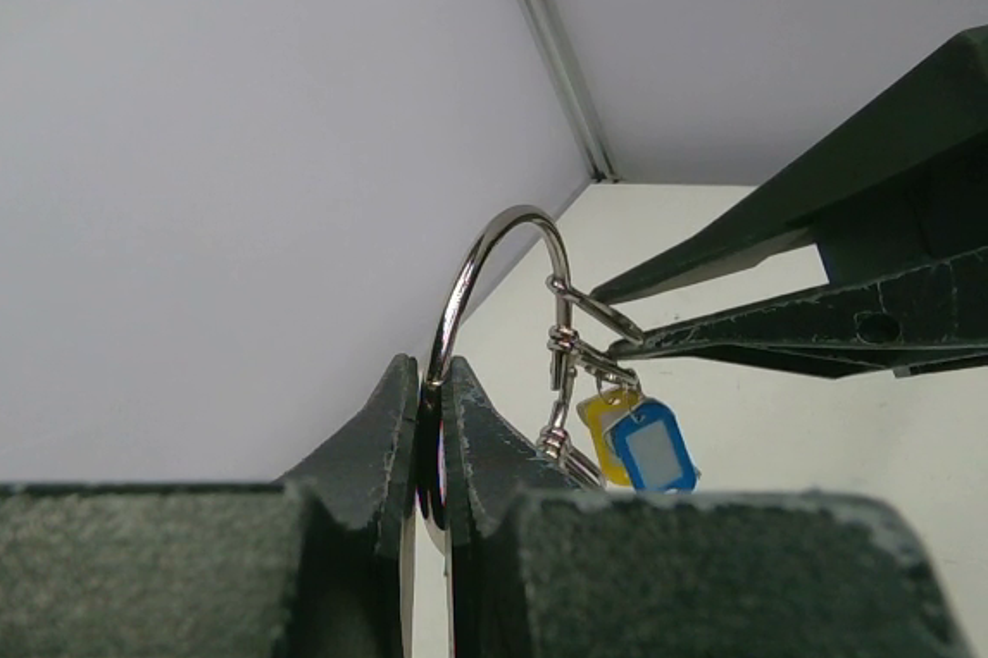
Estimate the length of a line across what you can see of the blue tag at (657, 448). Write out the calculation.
True span ≈ 2.2 cm
Edge pixels: (622, 462), (681, 439)
Span in the image = √((681 − 622)² + (462 − 439)²) = 63 px
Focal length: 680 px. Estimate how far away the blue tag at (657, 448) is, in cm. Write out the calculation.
Depth = focal length × true span ÷ span in the image = 680 × 2.2 ÷ 63 = 23.7 cm
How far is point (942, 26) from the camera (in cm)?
58.6
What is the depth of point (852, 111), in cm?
68.8
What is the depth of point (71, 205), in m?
0.58
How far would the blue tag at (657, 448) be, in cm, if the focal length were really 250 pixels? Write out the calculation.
Depth = focal length × true span ÷ span in the image = 250 × 2.2 ÷ 63 = 8.7 cm
